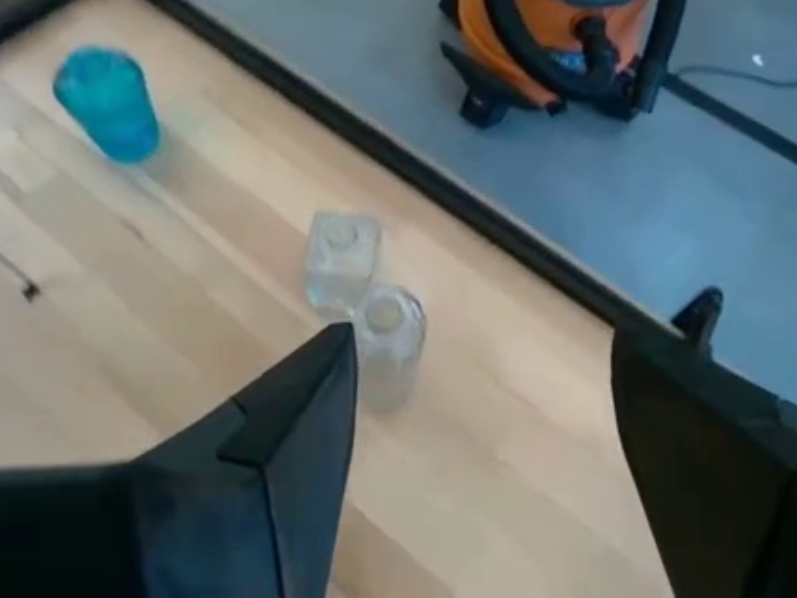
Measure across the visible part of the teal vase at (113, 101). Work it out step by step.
Real size ≈ 6.8 cm
Endpoints: (83, 128), (145, 74)
Apparent size = √((145 - 83)² + (128 - 74)²) = 82 px
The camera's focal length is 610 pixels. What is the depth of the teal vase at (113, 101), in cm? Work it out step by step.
Depth = focal length · real size / apparent size = 610 · 6.8 / 82 = 50.6 cm
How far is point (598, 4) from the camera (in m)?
1.334
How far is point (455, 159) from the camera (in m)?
1.602
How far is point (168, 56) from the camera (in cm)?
60.6
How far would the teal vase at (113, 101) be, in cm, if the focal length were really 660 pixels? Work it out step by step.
Depth = focal length · real size / apparent size = 660 · 6.8 / 82 = 54.7 cm
